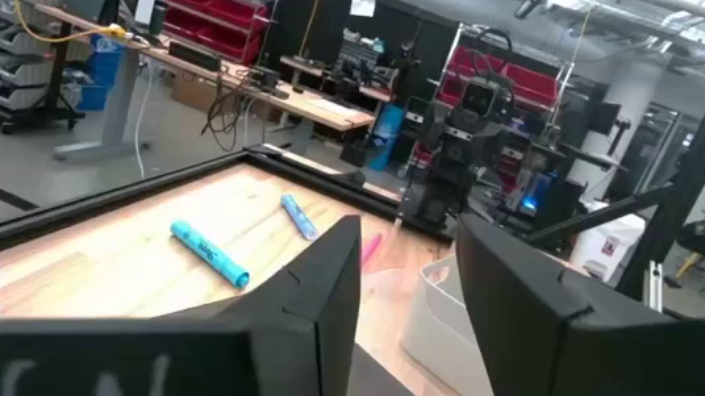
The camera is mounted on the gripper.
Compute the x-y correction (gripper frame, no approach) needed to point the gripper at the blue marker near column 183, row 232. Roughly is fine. Move 0.22m left and 0.18m down.
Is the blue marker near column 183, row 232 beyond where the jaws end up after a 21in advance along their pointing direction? no
